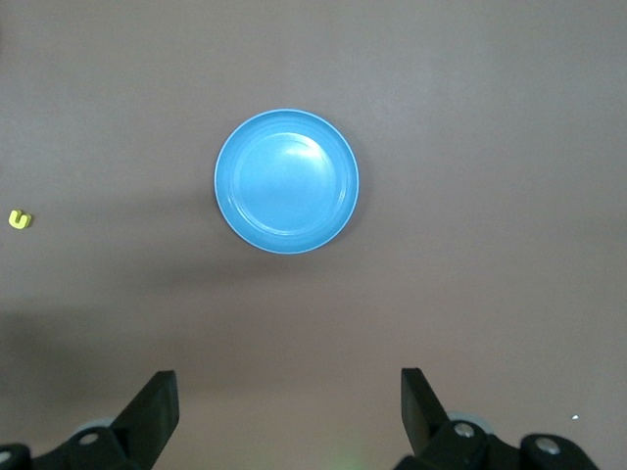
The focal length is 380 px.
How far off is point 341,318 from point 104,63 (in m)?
0.490

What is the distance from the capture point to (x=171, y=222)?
0.552m

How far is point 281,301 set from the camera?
580 millimetres

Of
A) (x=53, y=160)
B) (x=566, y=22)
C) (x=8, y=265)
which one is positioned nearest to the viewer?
(x=566, y=22)

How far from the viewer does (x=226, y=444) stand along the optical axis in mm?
640

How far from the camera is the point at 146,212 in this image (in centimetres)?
54.9

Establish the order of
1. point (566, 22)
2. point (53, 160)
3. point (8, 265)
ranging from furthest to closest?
point (8, 265), point (53, 160), point (566, 22)

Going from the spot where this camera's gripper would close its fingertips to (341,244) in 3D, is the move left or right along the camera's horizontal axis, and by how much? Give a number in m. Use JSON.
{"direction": "right", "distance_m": 0.048}

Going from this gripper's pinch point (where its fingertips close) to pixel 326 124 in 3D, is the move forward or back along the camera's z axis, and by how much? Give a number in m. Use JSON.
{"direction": "forward", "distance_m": 0.338}

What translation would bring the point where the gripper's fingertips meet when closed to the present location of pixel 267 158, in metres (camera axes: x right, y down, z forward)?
(-0.056, -0.169, 0.363)

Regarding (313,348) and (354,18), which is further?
(313,348)

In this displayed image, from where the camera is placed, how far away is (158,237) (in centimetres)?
55.8

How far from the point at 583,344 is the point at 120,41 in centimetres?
81.3

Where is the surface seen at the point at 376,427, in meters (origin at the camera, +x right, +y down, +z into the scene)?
(0.102, 0.320, 0.631)

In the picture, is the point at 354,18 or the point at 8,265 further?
the point at 8,265

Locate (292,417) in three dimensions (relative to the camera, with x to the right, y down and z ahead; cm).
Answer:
(-3.9, 30.1, 62.8)

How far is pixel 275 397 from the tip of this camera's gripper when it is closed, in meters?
0.501

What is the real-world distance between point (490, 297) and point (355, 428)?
12.19 inches

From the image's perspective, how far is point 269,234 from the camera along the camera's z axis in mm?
545

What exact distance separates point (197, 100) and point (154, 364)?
0.415m

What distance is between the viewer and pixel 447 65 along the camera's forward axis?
19.77 inches

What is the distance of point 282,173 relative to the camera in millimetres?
532

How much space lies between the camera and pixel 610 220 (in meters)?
0.549

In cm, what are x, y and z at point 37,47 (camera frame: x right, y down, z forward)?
(-36.9, -25.1, 49.8)

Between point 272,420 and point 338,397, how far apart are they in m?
0.118

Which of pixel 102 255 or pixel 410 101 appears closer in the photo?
pixel 410 101

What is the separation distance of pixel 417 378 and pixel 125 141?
0.527 meters
